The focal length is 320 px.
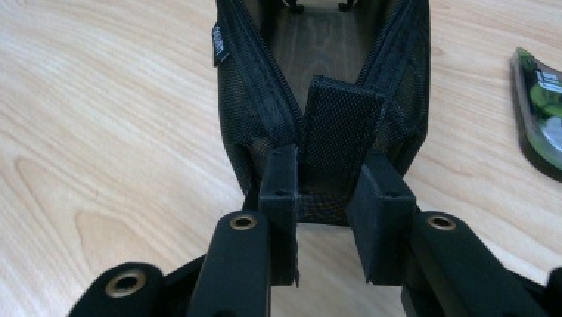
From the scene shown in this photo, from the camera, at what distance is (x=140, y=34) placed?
253 mm

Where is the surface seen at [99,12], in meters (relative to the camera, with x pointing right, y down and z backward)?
(-0.155, -0.125, -0.278)

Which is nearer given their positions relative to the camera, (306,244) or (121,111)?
(306,244)

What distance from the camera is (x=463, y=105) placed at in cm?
18.8

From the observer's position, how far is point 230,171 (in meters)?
0.168

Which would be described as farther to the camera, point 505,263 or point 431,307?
point 505,263

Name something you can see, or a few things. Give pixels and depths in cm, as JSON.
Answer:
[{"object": "pouch", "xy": [252, 108], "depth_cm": 9.5}]

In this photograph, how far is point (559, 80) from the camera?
6.97 inches

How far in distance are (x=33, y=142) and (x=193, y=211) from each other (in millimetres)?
112

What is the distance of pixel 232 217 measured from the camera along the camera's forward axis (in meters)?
0.075

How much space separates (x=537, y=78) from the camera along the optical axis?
17.9 centimetres

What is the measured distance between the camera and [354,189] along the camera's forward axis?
0.092 metres

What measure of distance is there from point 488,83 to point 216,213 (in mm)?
185

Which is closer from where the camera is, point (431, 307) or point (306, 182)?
point (431, 307)

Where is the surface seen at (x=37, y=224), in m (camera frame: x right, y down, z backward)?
(-0.116, 0.032, -0.155)

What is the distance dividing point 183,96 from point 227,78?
118 millimetres

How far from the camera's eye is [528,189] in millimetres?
152

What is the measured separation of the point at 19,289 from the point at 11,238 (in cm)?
2.9
